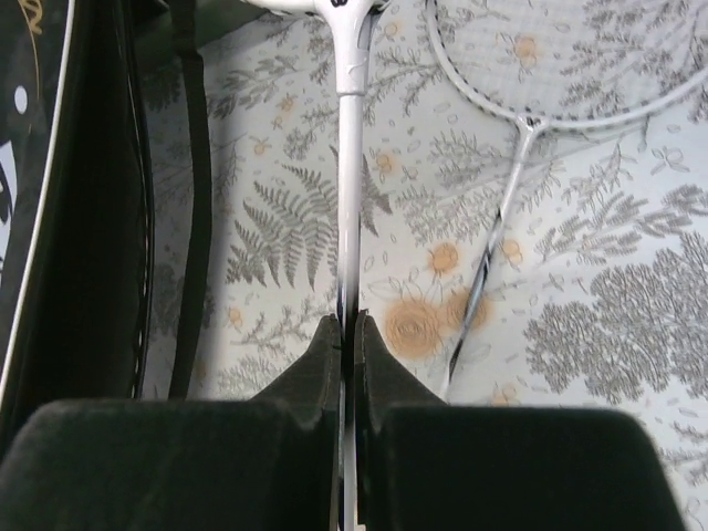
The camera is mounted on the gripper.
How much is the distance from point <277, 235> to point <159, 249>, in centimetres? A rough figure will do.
12 cm

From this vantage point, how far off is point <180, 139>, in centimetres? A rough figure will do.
38 cm

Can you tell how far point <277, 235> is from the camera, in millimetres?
351 mm

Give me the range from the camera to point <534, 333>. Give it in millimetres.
286 mm

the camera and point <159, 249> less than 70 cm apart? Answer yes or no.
yes

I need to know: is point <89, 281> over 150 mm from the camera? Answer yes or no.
yes

